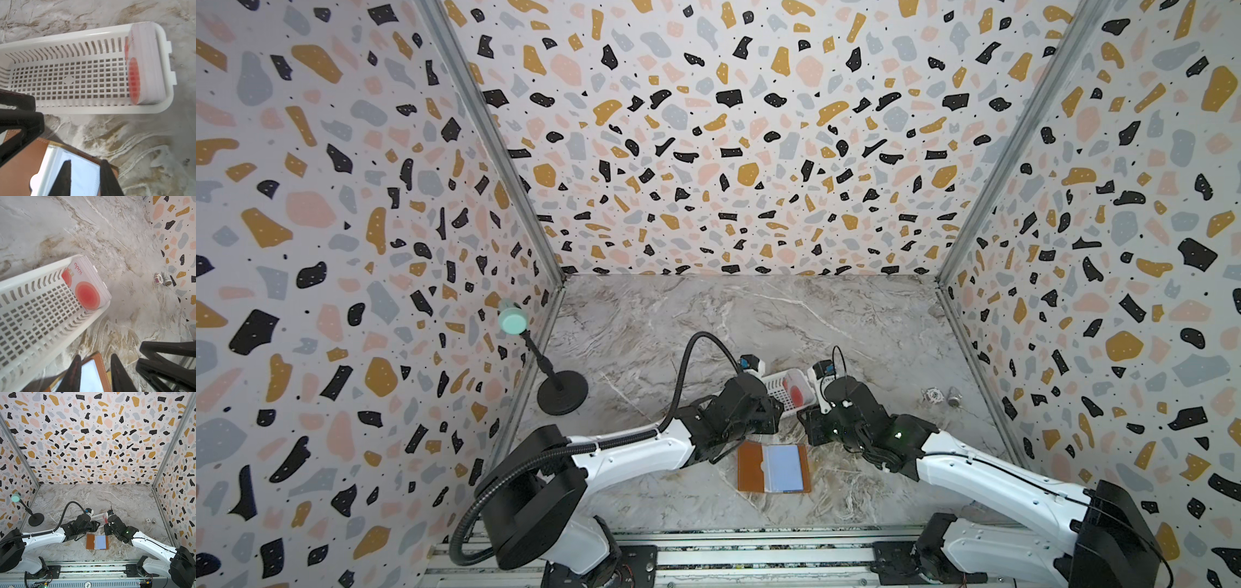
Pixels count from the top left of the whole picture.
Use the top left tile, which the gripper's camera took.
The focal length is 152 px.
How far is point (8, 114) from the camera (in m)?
0.09
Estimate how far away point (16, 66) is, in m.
0.28
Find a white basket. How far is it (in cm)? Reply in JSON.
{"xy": [59, 39], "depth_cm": 22.0}
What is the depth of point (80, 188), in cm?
19.0
